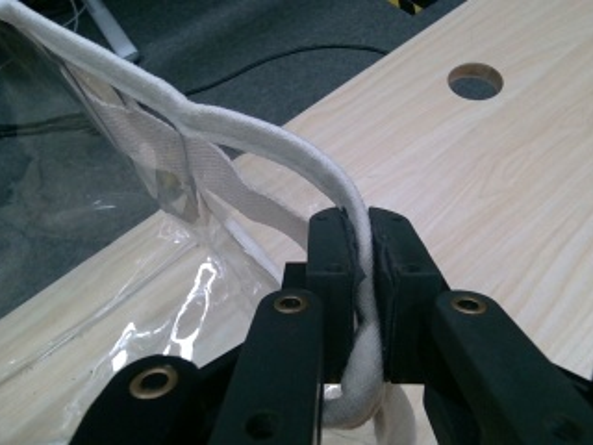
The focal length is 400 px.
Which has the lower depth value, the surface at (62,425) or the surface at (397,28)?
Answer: the surface at (62,425)
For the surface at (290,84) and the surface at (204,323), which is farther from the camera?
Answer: the surface at (290,84)
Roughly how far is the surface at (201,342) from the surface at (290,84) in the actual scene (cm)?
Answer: about 115.9 cm
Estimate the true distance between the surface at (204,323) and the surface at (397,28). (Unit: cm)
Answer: about 136.2 cm
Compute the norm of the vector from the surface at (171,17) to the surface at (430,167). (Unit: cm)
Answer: about 161.0 cm
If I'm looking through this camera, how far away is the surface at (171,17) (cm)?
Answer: about 161.1 cm
